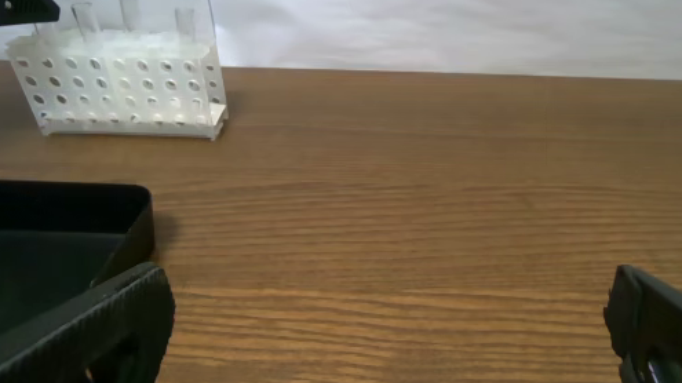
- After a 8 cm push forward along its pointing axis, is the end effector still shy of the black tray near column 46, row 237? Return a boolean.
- True
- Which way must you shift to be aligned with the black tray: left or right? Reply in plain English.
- Measured against the claw, the black tray lies left.
